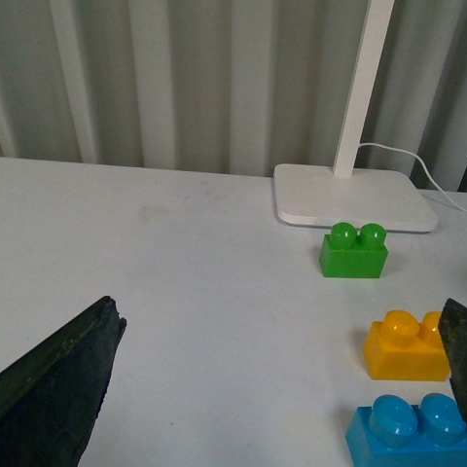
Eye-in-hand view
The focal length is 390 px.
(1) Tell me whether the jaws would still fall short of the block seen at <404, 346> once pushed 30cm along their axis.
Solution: no
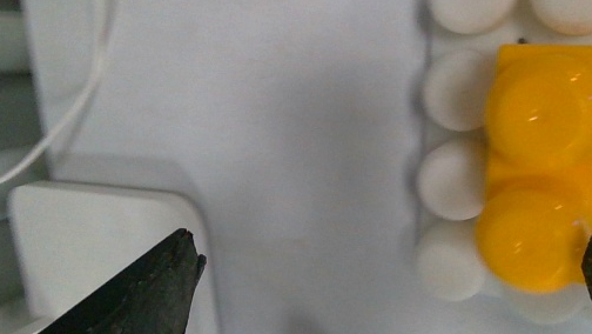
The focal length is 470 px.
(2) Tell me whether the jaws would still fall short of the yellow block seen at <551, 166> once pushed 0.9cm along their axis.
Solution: yes
